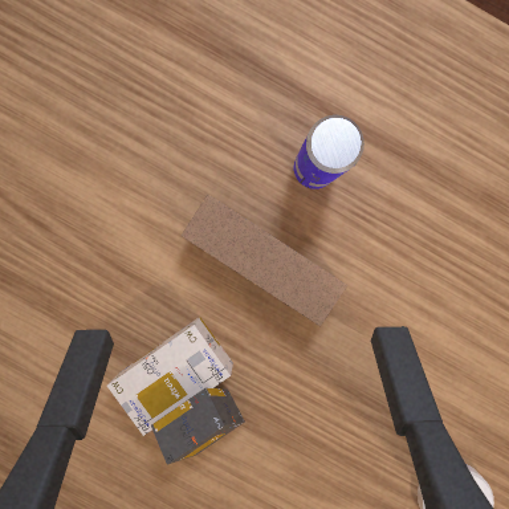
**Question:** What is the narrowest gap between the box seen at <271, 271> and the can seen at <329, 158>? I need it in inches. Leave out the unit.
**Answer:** 2.9

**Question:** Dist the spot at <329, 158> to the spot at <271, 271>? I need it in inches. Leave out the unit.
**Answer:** 5.5

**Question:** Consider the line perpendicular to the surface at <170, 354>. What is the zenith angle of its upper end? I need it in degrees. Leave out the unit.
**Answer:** 0

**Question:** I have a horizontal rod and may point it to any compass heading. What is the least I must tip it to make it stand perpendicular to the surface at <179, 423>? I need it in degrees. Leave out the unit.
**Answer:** 62

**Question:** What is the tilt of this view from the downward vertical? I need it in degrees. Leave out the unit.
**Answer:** 3

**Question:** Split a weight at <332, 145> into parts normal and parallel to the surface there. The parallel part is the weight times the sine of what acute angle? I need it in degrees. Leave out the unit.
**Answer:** 0

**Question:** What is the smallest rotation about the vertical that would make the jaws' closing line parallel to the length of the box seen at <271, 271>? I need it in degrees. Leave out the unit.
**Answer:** 34

